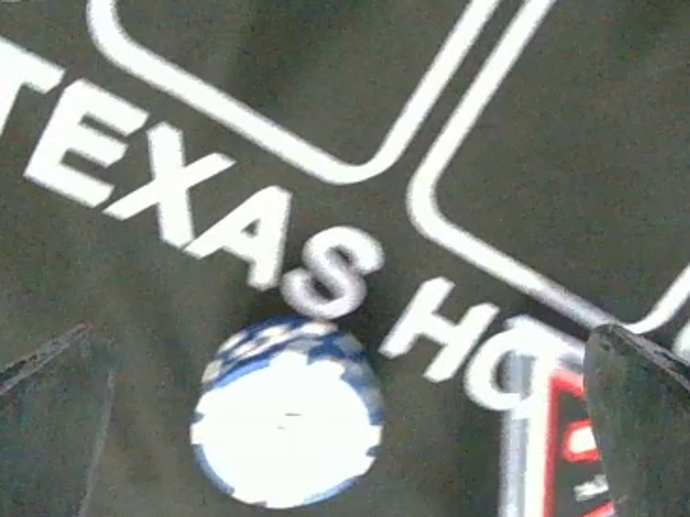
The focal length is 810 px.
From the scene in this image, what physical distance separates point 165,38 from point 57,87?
26mm

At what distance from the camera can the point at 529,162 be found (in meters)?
0.181

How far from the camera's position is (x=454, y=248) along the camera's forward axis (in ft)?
0.617

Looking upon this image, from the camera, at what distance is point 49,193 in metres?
0.180

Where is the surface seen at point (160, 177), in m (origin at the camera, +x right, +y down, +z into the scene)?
(-0.041, -0.018, 0.179)

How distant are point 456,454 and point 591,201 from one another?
0.074 metres

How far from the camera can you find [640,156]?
0.594 feet

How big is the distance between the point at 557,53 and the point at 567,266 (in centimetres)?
5.0

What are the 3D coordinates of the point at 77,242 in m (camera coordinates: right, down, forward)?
(-0.061, -0.004, 0.185)

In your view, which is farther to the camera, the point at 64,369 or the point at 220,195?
the point at 220,195

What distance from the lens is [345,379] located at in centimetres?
18.2

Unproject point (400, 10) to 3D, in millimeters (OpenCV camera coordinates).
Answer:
(12, -52, 167)

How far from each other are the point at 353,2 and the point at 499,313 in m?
0.080

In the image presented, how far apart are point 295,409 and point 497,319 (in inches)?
2.15

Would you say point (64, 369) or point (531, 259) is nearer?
point (64, 369)

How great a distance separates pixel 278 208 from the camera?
0.183 metres

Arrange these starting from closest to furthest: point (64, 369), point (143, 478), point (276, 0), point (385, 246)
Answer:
point (64, 369), point (276, 0), point (385, 246), point (143, 478)

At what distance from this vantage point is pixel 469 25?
169mm

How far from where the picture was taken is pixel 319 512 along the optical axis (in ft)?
0.708

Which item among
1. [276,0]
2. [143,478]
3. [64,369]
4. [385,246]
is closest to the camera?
[64,369]

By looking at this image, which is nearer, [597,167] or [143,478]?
[597,167]

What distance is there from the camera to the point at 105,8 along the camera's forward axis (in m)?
0.165

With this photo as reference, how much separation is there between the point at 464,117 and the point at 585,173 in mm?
31
